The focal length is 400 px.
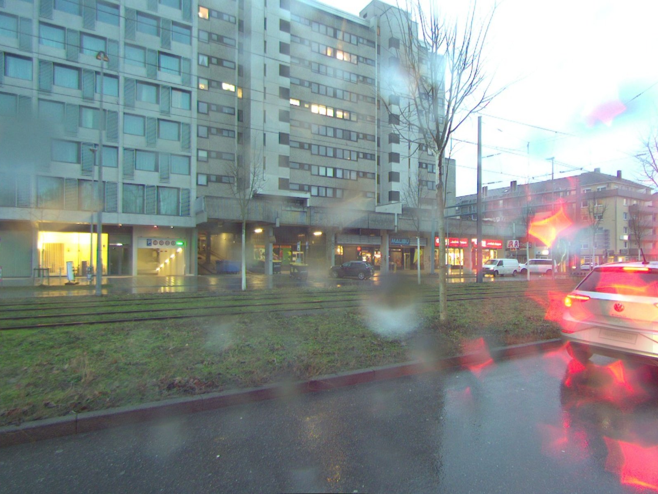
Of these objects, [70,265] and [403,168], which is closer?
[70,265]

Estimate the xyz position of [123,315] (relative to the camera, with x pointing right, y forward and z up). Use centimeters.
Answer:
(-419, 823, -135)

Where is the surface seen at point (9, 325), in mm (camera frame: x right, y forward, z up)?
(-5648, 7110, -1331)

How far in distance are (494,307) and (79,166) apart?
33.0 meters

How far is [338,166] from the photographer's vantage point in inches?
2298

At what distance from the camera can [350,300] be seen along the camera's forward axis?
38.2ft

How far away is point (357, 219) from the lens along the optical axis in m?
44.0

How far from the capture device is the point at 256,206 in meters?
36.0

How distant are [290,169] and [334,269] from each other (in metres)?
20.7

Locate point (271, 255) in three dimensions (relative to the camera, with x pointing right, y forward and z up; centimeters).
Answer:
(-656, 4630, -90)

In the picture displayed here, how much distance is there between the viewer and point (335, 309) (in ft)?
30.7

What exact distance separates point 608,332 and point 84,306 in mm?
10646

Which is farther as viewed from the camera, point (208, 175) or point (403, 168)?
point (403, 168)

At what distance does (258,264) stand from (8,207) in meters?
21.1

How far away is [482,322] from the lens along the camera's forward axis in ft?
25.7

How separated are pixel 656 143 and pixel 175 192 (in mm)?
34623

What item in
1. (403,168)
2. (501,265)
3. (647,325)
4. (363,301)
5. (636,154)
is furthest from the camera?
(403,168)

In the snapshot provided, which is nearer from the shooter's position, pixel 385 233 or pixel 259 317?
pixel 259 317

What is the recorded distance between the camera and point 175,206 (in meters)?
37.5

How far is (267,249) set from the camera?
4019 centimetres

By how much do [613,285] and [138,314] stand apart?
8451 millimetres

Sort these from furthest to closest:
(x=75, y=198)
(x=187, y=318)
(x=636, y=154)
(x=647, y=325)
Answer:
(x=75, y=198) > (x=636, y=154) > (x=187, y=318) > (x=647, y=325)

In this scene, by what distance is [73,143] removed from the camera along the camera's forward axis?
31.6 metres
